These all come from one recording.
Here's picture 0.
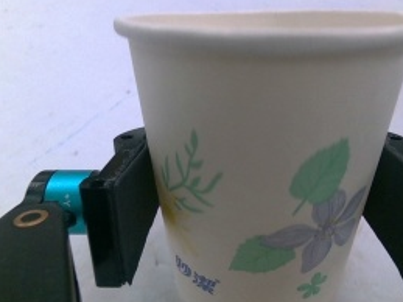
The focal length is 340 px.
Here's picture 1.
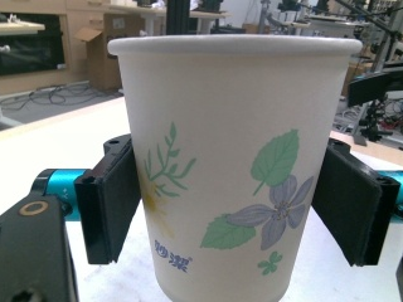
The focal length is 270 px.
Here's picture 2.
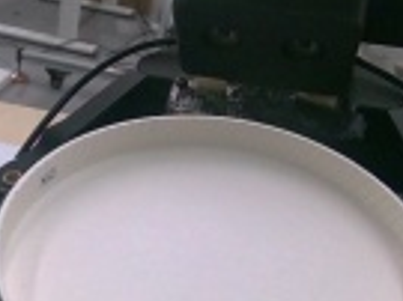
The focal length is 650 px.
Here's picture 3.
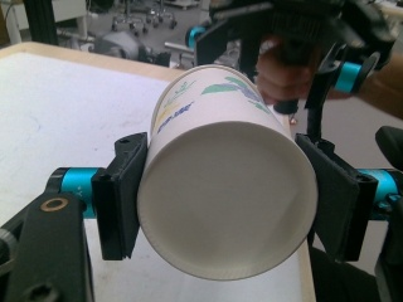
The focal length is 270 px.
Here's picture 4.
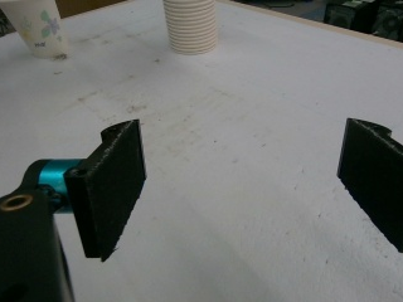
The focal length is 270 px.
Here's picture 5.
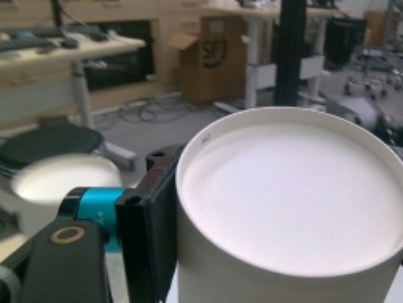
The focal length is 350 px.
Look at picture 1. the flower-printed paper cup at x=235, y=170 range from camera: 6.6 cm.
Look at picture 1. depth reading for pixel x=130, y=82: 7.0 cm.
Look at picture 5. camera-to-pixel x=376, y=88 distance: 313.2 cm.
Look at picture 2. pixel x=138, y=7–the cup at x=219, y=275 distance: 339.6 cm.
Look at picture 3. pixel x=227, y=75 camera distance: 13.2 cm.
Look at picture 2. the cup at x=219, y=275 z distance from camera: 8.2 cm.
